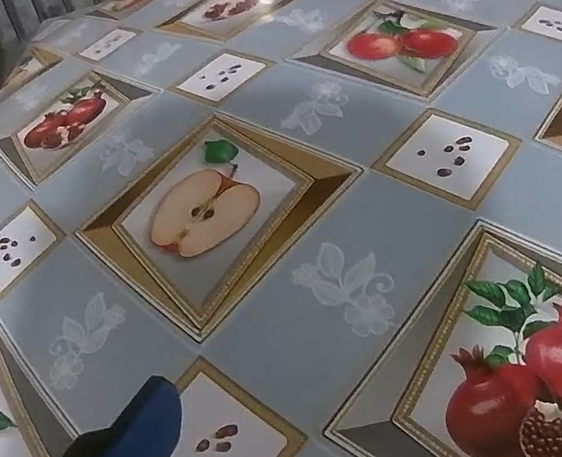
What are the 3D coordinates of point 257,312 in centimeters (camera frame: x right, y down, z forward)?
(-1.2, 4.0, 24.3)

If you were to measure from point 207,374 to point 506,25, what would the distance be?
1.194 ft

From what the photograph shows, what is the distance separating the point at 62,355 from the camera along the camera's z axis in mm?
252

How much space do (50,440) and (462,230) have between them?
0.776 feet

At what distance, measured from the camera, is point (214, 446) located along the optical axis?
0.201 metres

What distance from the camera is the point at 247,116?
0.356 meters

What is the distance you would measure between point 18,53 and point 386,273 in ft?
7.880

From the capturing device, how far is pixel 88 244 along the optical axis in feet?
0.999

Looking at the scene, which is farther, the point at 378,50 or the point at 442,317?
the point at 378,50

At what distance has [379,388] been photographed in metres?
0.201

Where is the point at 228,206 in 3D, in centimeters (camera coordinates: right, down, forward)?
(-3.1, -1.3, 29.7)

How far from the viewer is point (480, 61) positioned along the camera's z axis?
0.344 meters

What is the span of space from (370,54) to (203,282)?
22.9 centimetres

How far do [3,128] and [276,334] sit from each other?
0.388 meters

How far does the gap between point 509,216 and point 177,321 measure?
0.180 meters

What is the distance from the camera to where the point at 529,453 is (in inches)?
6.42

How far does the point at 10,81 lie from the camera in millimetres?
538

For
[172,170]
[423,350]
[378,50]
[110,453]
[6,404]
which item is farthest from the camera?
[378,50]

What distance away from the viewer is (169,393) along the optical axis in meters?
0.108

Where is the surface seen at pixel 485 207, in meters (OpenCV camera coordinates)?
(0.108, -0.011, 0.252)

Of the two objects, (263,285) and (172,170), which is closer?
(263,285)

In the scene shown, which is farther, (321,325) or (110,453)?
(321,325)

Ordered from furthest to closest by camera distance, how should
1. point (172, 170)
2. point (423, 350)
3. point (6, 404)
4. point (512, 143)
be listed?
point (172, 170)
point (512, 143)
point (6, 404)
point (423, 350)
